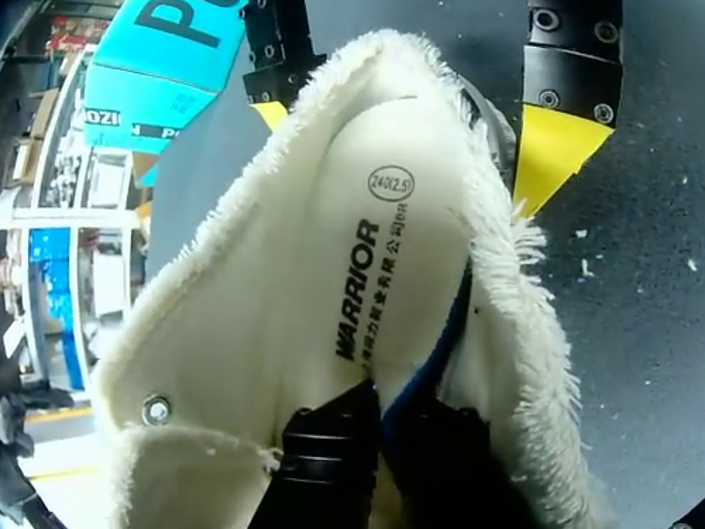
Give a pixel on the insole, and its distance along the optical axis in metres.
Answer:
(378, 248), 0.104 metres

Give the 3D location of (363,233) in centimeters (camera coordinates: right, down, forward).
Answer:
(0.4, -1.1, 10.6)

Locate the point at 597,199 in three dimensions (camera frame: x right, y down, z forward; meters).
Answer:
(0.077, -0.022, 0.070)

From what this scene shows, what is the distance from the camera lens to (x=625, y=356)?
0.203 feet

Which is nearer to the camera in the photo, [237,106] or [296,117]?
[296,117]

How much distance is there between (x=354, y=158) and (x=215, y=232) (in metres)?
0.055

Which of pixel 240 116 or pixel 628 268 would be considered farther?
pixel 240 116

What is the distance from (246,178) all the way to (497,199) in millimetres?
77

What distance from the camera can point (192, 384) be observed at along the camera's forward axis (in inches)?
3.06

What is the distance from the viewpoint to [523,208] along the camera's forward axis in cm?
8.0

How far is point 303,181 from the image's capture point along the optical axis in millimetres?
104

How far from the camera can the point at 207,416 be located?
82mm

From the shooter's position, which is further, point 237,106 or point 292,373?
point 237,106

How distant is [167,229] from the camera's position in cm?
34.2

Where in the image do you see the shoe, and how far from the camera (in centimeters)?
(199, 356), 8.0 centimeters

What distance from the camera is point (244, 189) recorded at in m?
0.087

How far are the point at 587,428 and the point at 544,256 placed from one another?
0.211 feet

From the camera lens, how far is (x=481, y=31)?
0.092 meters

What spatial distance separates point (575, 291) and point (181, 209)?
14.19 inches
